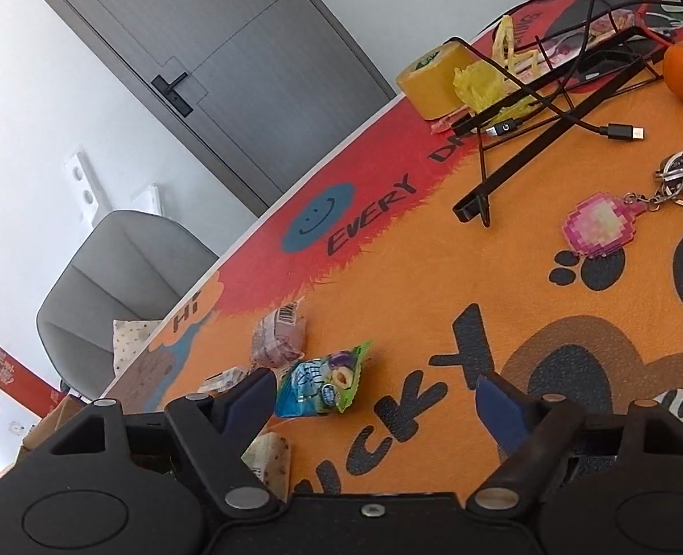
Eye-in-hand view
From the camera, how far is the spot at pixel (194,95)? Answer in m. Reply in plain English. As far as I can tell, the spot at pixel (194,95) is 1.66m from the camera.
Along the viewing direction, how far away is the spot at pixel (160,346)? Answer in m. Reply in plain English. The spot at pixel (160,346) sits 0.51m from the camera.
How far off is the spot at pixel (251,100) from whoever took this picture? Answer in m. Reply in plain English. As far as I can tell, the spot at pixel (251,100) is 1.74m from the camera.
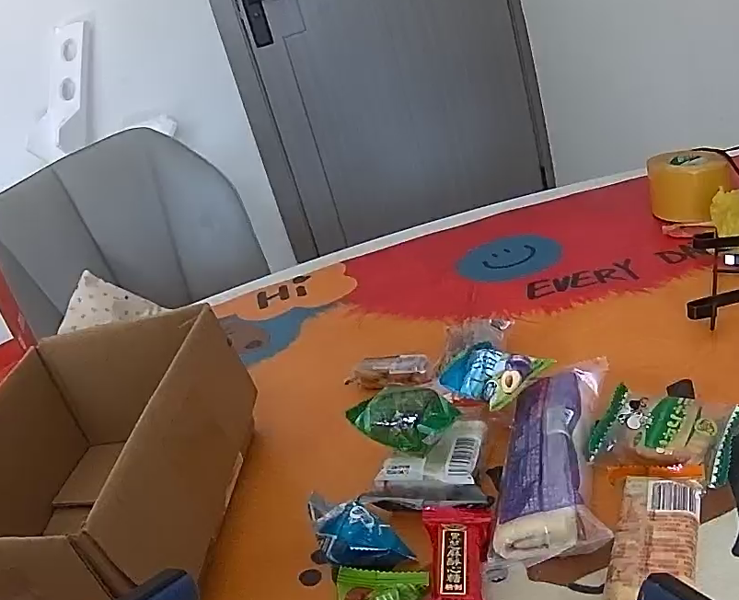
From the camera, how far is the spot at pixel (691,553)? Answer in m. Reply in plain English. As far as I can tell, the spot at pixel (691,553) is 0.26m from the camera.
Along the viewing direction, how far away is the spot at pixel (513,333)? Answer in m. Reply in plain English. The spot at pixel (513,333) sits 0.49m from the camera.
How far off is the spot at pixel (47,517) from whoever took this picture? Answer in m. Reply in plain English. As far as I can tell, the spot at pixel (47,517) is 0.43m from the camera.
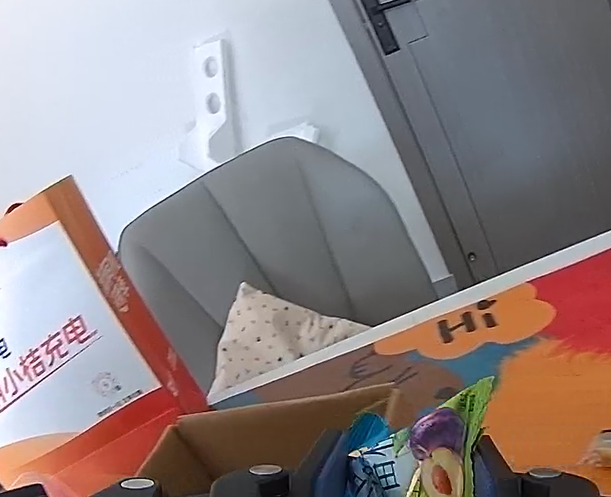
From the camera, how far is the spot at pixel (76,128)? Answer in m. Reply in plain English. As far as I can tell, the spot at pixel (76,128) is 1.99m from the camera.
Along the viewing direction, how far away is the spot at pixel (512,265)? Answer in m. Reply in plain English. The spot at pixel (512,265) sits 1.99m from the camera.
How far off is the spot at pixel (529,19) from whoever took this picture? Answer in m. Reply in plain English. As far as I can tell, the spot at pixel (529,19) is 1.69m from the camera.
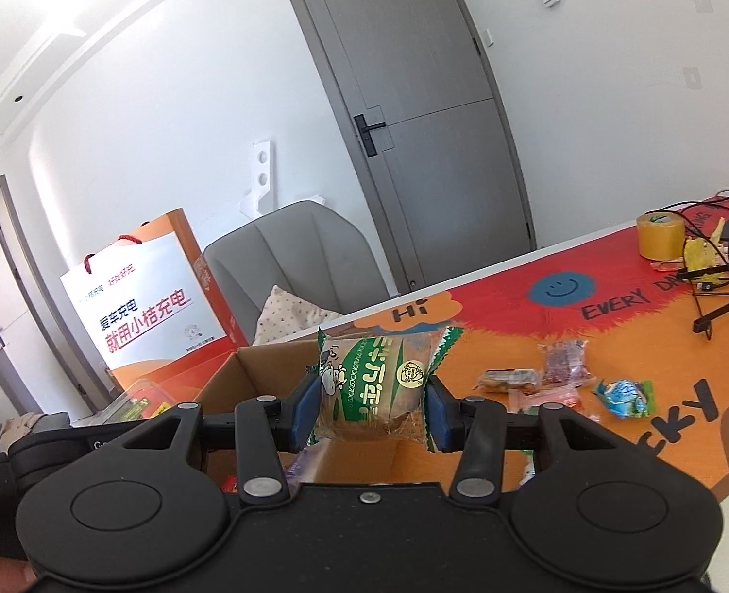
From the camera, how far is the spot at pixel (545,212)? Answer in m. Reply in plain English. As far as I can tell, the spot at pixel (545,212) is 1.69m from the camera.
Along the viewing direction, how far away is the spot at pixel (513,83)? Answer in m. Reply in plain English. The spot at pixel (513,83) sits 1.41m from the camera.
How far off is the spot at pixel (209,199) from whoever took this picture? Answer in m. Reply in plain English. As far as I can tell, the spot at pixel (209,199) is 1.87m from the camera.
